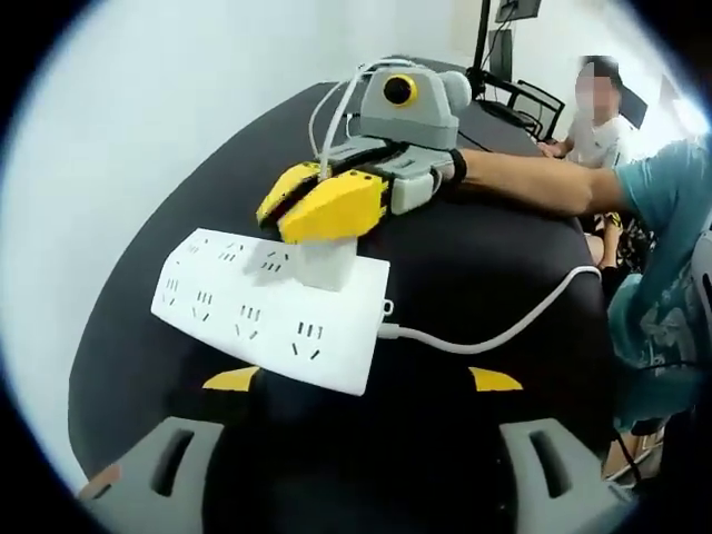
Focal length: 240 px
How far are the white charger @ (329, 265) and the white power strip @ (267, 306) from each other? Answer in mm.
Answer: 52 millimeters
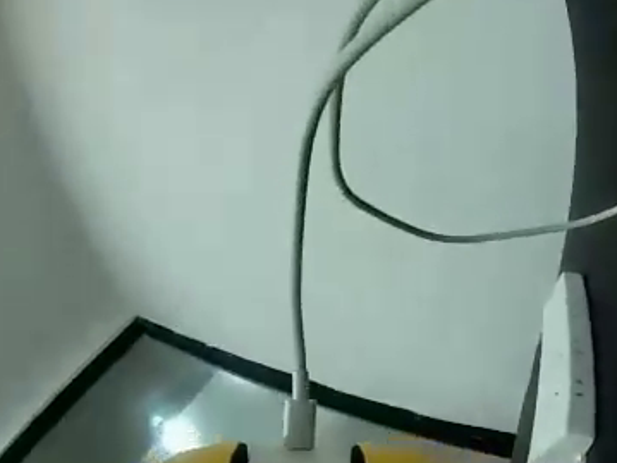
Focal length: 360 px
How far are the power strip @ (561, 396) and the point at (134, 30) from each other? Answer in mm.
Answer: 962 millimeters
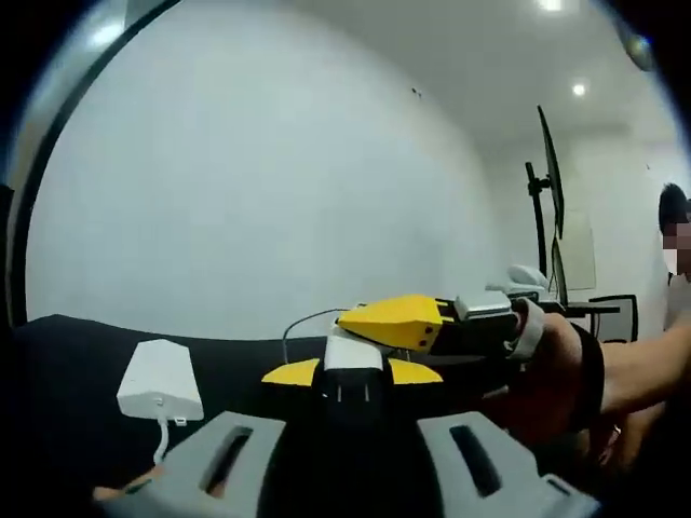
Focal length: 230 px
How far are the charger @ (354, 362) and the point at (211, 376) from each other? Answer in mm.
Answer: 312 millimeters
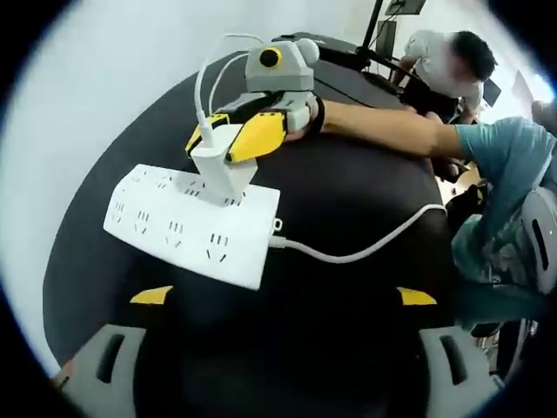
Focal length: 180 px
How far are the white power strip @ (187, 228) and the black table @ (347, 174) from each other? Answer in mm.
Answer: 213 millimeters
